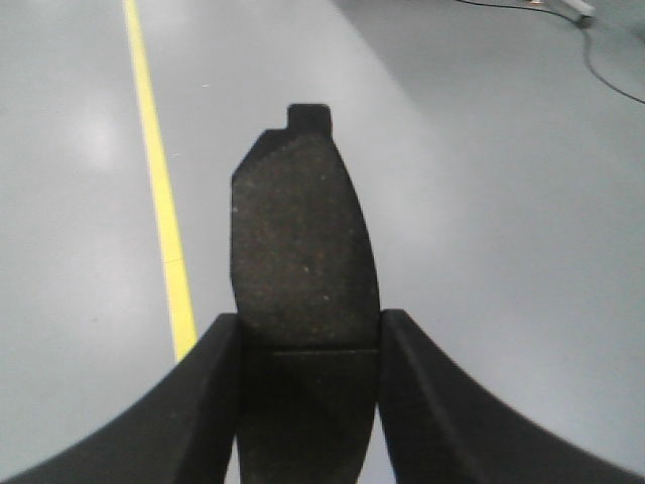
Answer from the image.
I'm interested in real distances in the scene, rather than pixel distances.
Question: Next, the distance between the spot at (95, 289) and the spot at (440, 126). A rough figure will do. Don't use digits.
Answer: four feet

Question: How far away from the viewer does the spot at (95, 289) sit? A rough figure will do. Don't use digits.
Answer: five feet

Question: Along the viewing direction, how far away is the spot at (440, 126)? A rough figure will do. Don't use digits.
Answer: six feet

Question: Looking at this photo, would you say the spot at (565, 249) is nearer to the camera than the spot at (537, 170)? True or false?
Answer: true

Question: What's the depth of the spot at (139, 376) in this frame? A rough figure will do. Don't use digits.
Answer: four feet

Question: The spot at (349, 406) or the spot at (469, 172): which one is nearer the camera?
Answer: the spot at (349, 406)

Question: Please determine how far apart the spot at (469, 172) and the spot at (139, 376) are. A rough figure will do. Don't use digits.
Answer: four feet

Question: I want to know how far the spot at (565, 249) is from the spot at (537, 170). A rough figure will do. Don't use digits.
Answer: one foot

